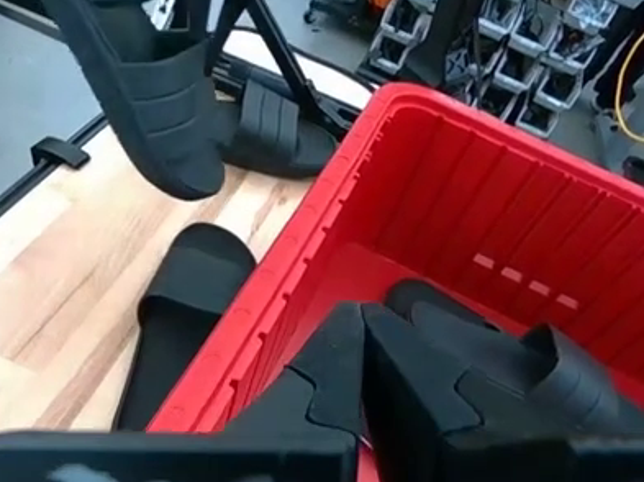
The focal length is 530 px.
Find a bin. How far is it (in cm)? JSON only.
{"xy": [451, 202], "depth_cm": 53.8}
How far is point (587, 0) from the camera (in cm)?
189.9
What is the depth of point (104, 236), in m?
0.55
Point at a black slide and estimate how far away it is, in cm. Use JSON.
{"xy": [207, 268], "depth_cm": 47.9}
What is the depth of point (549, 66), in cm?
207.0
